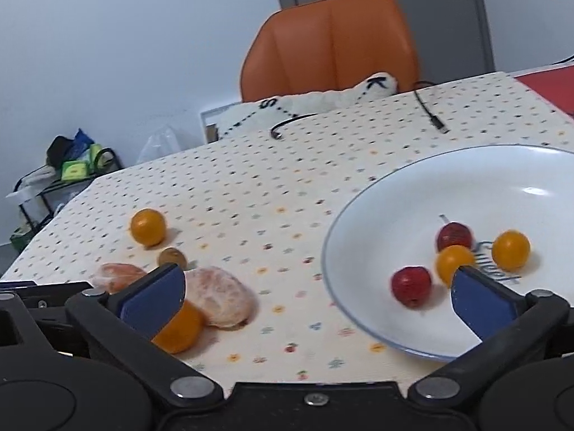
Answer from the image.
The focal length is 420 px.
the red fruit at (411,284) camera depth	0.226 m
true width of the red fruit at (411,284)	0.023 m
distance from the red fruit at (411,284) to the small orange fruit at (451,253)	0.030 m
